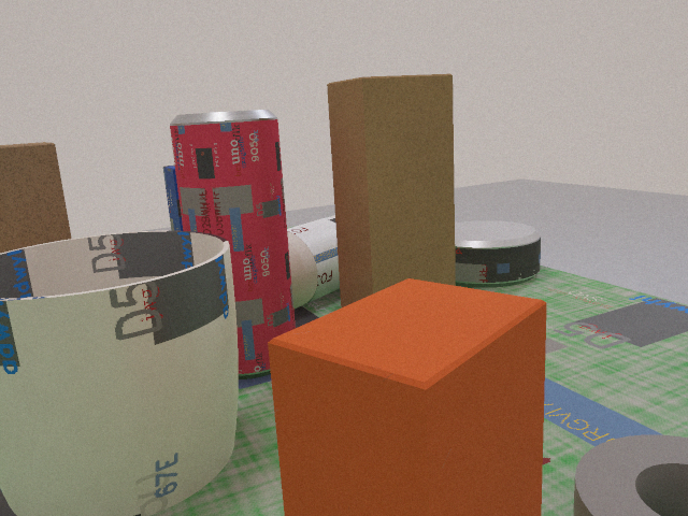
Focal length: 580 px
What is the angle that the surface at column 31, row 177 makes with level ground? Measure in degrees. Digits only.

90

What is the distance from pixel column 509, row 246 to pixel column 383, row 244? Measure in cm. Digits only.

16.8

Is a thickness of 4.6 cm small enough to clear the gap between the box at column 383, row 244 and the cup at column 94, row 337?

yes

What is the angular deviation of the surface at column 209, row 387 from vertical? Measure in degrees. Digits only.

4

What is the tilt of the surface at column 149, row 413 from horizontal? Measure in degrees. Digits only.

86

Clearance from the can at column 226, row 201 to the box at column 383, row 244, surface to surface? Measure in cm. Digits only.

2.6

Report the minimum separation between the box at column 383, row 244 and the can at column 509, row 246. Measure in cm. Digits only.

9.5

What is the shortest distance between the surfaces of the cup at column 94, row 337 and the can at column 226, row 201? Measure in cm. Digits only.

2.0

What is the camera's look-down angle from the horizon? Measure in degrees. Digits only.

14

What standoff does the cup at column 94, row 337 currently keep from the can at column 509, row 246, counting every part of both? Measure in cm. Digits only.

21.8

